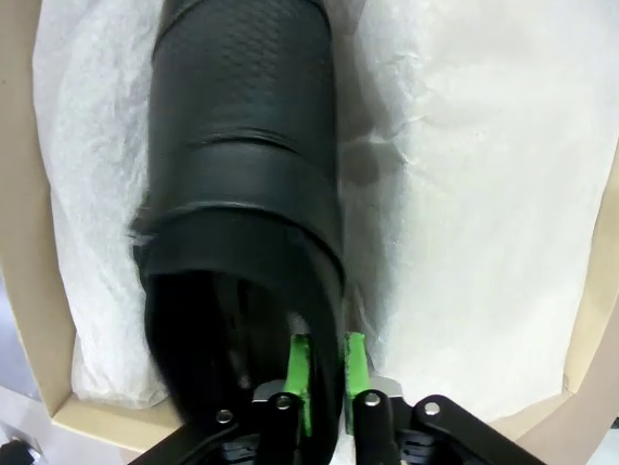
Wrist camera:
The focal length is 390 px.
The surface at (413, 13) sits 122 mm from the camera.
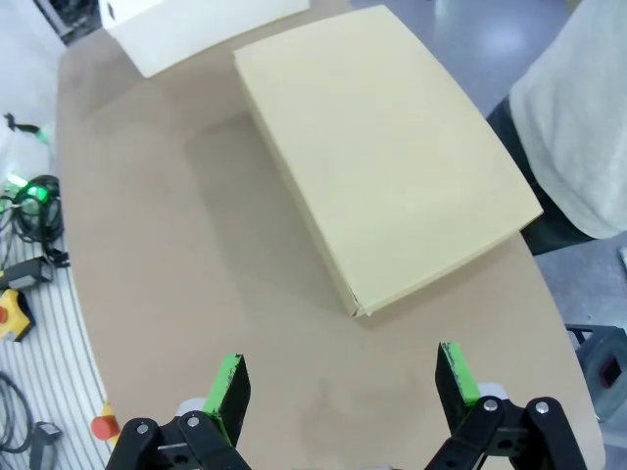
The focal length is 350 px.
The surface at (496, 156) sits 325 mm from the camera.
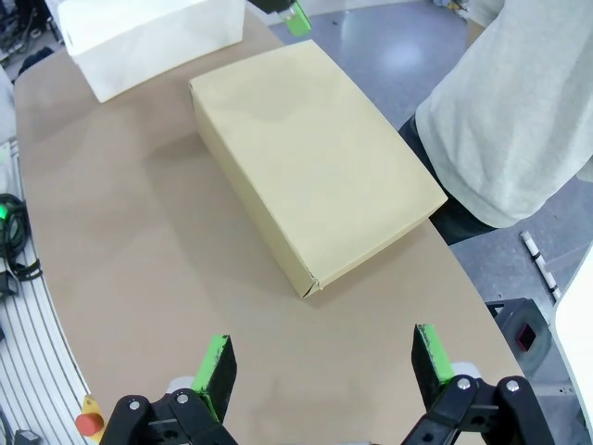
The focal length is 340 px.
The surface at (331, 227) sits 380 mm from the camera.
